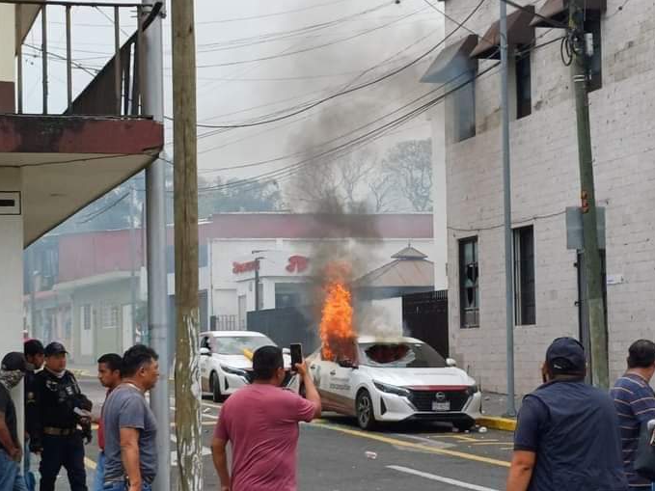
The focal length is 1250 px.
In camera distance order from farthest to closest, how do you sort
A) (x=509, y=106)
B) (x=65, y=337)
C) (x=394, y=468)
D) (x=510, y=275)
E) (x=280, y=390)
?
(x=65, y=337), (x=509, y=106), (x=510, y=275), (x=394, y=468), (x=280, y=390)

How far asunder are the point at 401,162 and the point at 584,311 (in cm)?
3534

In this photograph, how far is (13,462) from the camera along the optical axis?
9.76 m

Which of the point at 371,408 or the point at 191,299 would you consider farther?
the point at 371,408

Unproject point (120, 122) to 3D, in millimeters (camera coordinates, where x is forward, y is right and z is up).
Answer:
(10016, -1662, 982)

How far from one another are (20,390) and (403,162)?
160ft

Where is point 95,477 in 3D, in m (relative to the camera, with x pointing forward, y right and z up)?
(8.33, -1.54, -1.54)

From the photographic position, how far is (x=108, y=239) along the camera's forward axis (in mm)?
68326

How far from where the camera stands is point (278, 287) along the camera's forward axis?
54.4m

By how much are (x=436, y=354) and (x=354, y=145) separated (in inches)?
329

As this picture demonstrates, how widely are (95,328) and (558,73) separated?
46.7 m

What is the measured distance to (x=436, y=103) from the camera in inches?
1097

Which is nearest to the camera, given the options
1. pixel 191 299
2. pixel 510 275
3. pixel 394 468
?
pixel 191 299

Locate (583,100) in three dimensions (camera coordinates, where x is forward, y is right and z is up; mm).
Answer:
(17320, 3543, 2006)

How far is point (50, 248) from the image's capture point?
79834 millimetres

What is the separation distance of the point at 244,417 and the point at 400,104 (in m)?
21.2

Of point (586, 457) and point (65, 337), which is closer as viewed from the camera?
point (586, 457)

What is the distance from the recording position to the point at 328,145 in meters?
27.8

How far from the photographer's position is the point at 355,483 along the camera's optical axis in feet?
45.3

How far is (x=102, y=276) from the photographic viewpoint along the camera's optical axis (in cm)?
6345

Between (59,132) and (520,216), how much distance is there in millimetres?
16189

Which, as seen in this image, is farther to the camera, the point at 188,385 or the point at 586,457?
the point at 188,385

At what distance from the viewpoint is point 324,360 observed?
69.4 feet
